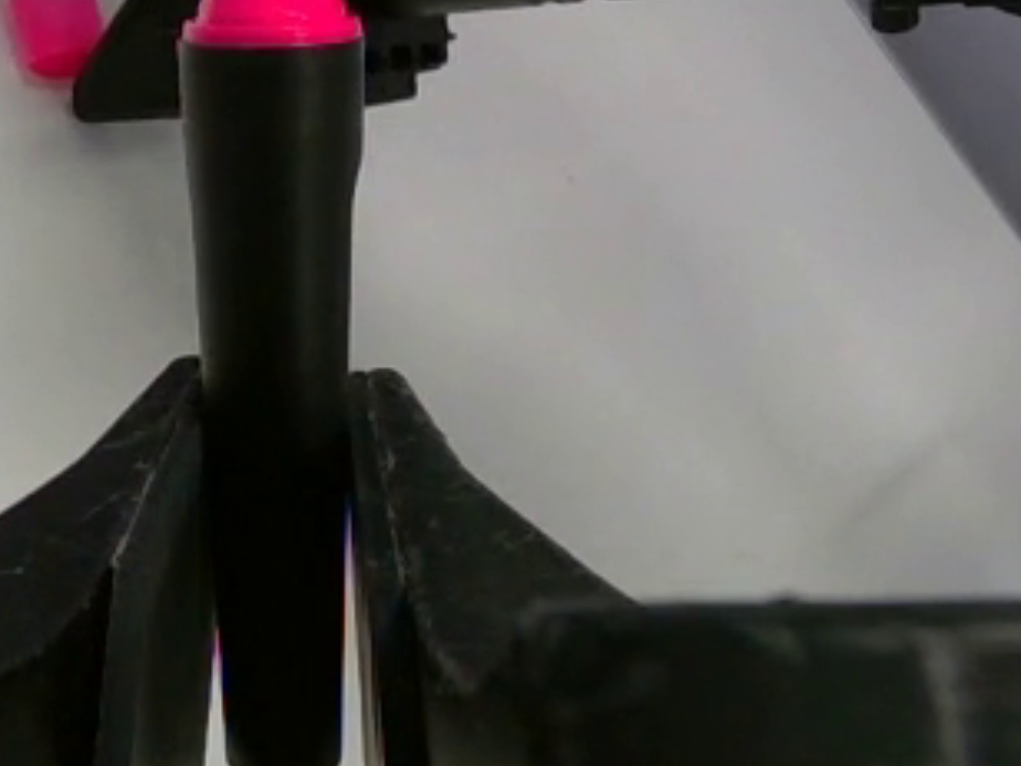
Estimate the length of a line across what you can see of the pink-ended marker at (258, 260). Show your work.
Real span: about 1.4 cm
Edge pixels: (197, 260), (349, 260)
Span in the image = 349 - 197 = 152 px
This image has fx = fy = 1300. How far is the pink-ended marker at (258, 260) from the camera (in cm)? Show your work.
Distance from the camera = focal length * real span / span in the image = 1300 * 1.4 / 152 = 12.0 cm
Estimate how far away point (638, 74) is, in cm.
54.3
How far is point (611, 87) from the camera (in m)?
0.53
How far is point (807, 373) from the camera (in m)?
0.51
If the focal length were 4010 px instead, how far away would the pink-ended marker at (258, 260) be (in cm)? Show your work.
Distance from the camera = focal length * real span / span in the image = 4010 * 1.4 / 152 = 36.9 cm
